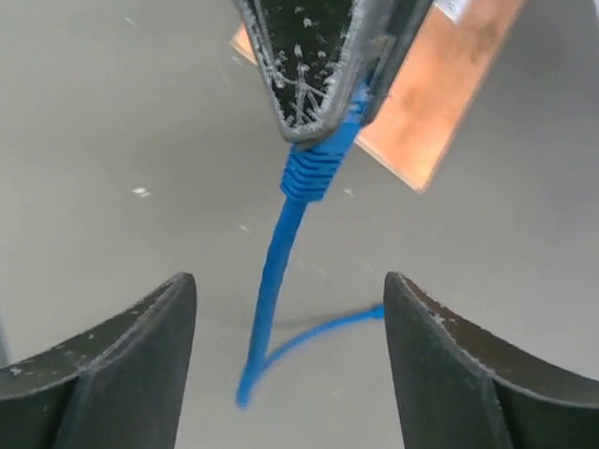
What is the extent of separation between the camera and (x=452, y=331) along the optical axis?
0.339 feet

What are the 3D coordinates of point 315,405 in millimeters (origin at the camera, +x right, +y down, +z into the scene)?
(14, 159, 436)

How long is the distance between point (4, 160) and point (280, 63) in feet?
1.11

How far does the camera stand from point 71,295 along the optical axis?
37.5cm

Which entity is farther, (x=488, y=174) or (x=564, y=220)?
(x=564, y=220)

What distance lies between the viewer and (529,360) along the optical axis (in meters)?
0.09

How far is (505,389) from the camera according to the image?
0.07 metres

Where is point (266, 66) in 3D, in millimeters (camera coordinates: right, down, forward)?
(-7, -34, 107)

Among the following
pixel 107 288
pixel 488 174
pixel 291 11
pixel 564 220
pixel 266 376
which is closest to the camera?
pixel 291 11

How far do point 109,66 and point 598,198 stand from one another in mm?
542

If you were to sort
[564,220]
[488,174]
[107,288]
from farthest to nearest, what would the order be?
[564,220] → [488,174] → [107,288]

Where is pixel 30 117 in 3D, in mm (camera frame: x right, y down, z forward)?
(-204, -81, 373)

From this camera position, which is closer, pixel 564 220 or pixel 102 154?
pixel 102 154

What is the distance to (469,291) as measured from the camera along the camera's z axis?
49.7cm

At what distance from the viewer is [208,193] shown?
416 millimetres

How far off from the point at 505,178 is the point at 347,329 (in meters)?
0.24

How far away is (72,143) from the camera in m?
0.38

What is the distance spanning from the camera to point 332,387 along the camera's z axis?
17.40 inches

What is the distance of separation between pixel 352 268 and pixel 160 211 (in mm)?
178

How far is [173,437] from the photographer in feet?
0.40

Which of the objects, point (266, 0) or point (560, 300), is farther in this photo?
point (560, 300)

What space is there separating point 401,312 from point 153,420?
0.07 meters

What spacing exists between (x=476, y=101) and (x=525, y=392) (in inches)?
19.39
